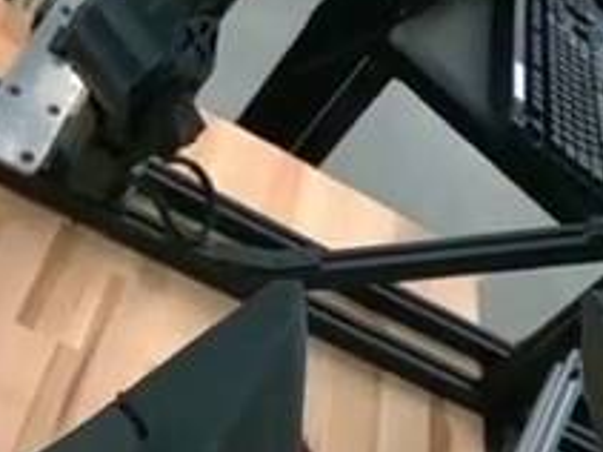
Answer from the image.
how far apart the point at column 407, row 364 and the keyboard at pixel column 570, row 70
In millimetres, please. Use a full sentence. Measured in 3D, the distance from the point at column 407, row 364 to the keyboard at pixel column 570, row 70 is 464 mm.
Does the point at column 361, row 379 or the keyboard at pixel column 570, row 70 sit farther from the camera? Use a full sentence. Between the point at column 361, row 379 and the keyboard at pixel column 570, row 70, the object deeper in the scene is the keyboard at pixel column 570, row 70.
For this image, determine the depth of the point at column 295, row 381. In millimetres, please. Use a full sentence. Looking through the camera, the point at column 295, row 381 is about 98 mm away.
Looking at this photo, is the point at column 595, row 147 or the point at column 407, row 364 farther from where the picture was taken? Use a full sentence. Depth comparison of the point at column 595, row 147 and the point at column 407, row 364: the farther is the point at column 595, row 147.
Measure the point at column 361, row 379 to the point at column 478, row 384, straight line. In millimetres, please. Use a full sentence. The vector from the point at column 361, row 379 to the point at column 478, row 384 has a length of 103 mm.
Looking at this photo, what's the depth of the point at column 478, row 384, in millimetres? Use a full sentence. The point at column 478, row 384 sits 728 mm from the camera.
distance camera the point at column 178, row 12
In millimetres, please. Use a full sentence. The distance between the camera and the point at column 178, row 12 comes out to 555 mm.
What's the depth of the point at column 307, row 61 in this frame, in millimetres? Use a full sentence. Relative to the camera, the point at column 307, row 61 sits at a depth of 1020 mm.
